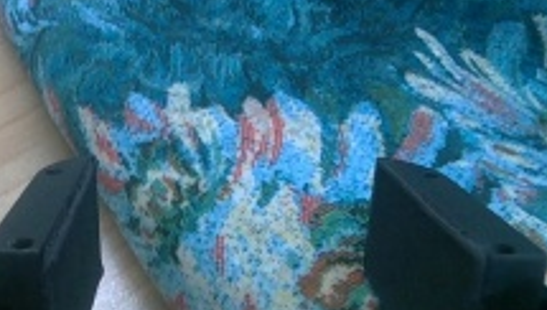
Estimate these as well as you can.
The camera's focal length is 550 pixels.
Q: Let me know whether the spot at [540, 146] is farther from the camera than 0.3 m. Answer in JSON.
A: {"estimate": false}
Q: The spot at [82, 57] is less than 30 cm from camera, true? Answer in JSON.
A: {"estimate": true}
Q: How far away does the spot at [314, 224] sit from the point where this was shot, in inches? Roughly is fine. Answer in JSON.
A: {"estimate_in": 4}
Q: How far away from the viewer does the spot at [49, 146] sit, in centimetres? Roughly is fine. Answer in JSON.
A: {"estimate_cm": 15}
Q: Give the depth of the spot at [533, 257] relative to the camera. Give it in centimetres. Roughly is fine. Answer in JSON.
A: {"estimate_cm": 7}
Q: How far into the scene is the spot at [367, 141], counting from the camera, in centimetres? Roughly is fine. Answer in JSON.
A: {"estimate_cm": 14}
